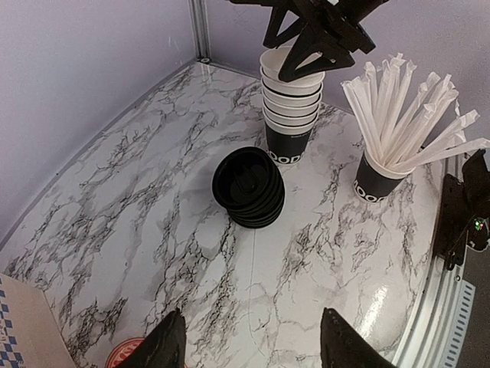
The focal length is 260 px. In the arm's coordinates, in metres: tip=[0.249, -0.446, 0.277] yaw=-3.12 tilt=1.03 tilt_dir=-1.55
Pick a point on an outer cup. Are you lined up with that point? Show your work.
Outer cup: at (375, 182)
Spot straight below the gripper: (253, 339)
Offset right in the image ≈ 0.185 m
Offset up in the image ≈ 0.199 m
Image right, in the arm's axes = (cos(yaw), sin(yaw)) = (cos(-3.12), sin(-3.12)) = (-1.000, -0.022)
Image up, in the arm's axes = (-sin(yaw), cos(yaw)) = (0.022, -1.000)
Move = offset right · image right + offset up · image up = 0.185 · (-1.000, -0.022) + 0.199 · (0.022, -1.000) = (-0.181, -0.203) m
Target = tip + move = (0.249, -0.446) + (-0.181, -0.203) = (0.068, -0.649) m
Distance to move = √((-0.181)² + (-0.203)²) = 0.272 m
Lined up (within 0.02 m)? 0.272 ≥ 0.02, so no
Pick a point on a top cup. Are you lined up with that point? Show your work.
Top cup: at (272, 59)
Spot straight below the gripper: (253, 339)
Offset right in the image ≈ 0.032 m
Offset up in the image ≈ 0.318 m
Image right, in the arm's axes = (cos(yaw), sin(yaw)) = (cos(-3.12), sin(-3.12)) = (-1.000, -0.022)
Image up, in the arm's axes = (-sin(yaw), cos(yaw)) = (0.022, -1.000)
Move = offset right · image right + offset up · image up = 0.032 · (-1.000, -0.022) + 0.318 · (0.022, -1.000) = (-0.025, -0.319) m
Target = tip + move = (0.249, -0.446) + (-0.025, -0.319) = (0.224, -0.765) m
Distance to move = √((-0.025)² + (-0.319)²) = 0.320 m
Lined up (within 0.02 m)? 0.320 ≥ 0.02, so no
